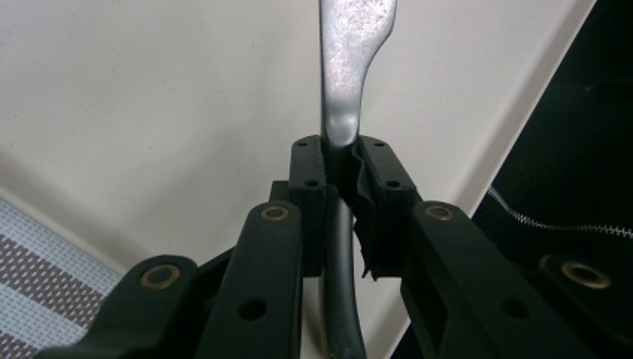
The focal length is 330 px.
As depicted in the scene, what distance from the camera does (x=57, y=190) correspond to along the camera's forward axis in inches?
4.13

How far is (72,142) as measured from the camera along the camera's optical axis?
10.8 cm

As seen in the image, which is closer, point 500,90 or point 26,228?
point 26,228

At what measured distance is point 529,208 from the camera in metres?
0.22

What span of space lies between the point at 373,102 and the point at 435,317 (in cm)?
11.6

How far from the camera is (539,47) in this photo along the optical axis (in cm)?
22.5

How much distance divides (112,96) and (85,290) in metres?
0.07

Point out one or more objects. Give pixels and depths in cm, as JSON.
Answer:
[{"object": "knife", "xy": [347, 90], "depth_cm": 9.9}]

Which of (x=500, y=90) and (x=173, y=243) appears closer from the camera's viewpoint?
(x=173, y=243)

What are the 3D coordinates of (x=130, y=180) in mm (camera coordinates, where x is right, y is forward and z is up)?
(-66, 115, 0)

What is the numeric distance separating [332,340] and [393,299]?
7.4 cm

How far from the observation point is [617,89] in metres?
0.26

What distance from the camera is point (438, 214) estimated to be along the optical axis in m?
0.08

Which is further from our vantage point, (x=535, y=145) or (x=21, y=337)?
(x=535, y=145)

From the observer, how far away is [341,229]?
100 millimetres

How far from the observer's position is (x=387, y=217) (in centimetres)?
8.0

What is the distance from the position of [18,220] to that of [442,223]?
128 mm

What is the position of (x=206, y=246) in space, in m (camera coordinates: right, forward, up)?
(-0.043, 0.127, -0.026)
